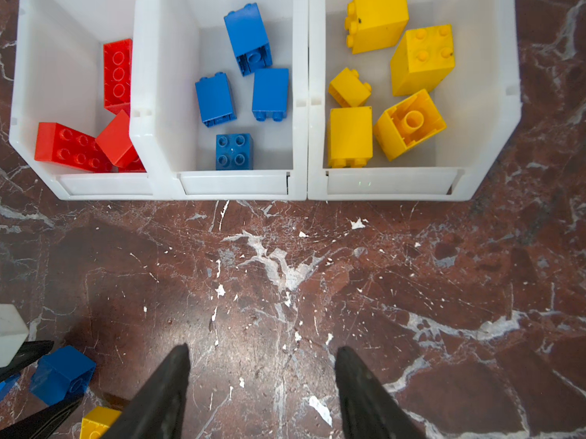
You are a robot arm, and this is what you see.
### Turning the picture 90 degrees anticlockwise into portrait, which half would hold the yellow lego near (422, 63), the bottom or top?
top

### In the camera's view, which direction should the gripper travel to reach the yellow lego near (422, 63), left or right?
right

